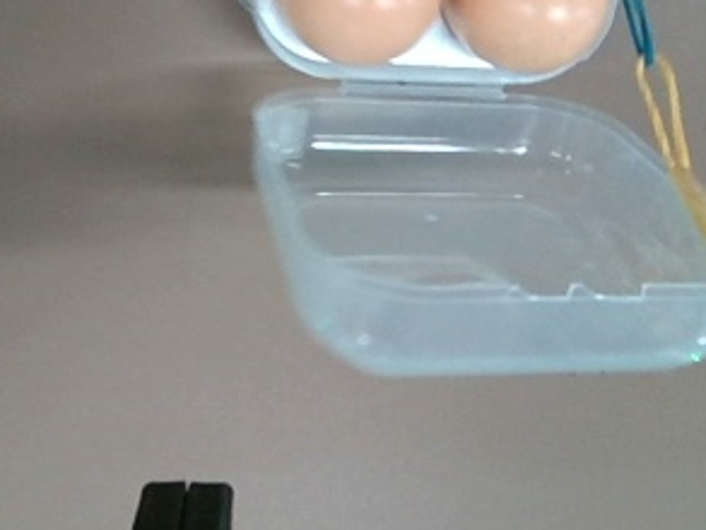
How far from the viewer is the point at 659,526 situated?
18.58 inches

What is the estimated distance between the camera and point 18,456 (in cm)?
36.0

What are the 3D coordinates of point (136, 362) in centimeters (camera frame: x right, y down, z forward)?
(-8.1, 3.6, 34.7)

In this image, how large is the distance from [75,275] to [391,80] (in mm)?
135

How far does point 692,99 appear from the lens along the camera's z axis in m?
0.34

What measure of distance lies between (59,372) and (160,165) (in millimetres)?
95

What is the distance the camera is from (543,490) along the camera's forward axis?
438mm

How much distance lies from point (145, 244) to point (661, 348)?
179mm

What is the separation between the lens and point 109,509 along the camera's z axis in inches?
15.26

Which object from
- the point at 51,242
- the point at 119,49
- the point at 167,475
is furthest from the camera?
the point at 167,475

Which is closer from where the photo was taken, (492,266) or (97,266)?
(492,266)

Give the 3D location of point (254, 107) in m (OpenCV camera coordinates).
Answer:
(-0.032, -0.051, 0.298)

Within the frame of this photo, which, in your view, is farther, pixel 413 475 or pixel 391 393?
pixel 413 475

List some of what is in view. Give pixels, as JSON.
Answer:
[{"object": "clear lid", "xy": [509, 232]}]

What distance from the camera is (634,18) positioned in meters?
0.30

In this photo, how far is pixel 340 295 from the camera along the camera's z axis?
18.7 cm

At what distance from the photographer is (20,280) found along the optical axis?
31.5 centimetres

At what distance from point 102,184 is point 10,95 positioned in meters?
0.04
